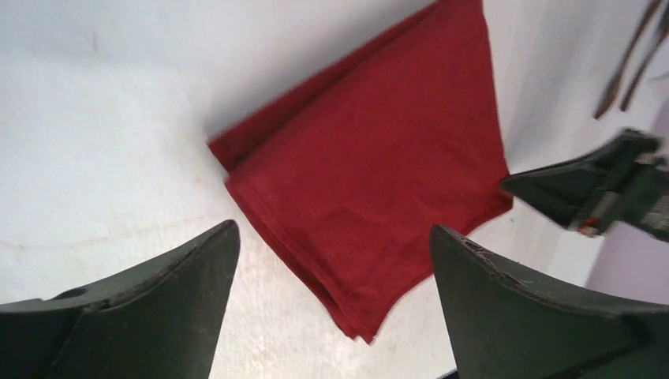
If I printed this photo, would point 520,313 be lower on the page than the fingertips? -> yes
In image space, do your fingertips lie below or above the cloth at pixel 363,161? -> below
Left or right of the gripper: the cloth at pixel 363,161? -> right
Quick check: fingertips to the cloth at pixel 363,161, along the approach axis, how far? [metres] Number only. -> 0.115
